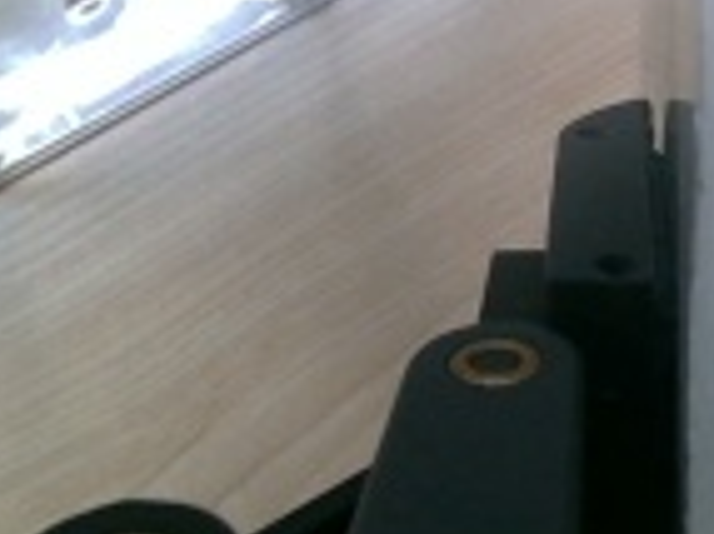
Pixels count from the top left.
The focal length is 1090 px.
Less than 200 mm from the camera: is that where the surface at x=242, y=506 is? No
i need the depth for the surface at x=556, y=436 Approximately 68 mm
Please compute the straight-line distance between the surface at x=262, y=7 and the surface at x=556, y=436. Approximately 187 mm
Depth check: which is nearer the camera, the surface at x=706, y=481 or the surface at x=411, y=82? The surface at x=706, y=481
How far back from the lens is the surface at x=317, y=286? Approximately 246 mm
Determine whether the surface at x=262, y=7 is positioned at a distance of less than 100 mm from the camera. No
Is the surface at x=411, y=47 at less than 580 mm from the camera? Yes
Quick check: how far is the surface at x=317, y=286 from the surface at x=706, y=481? Approximately 182 mm
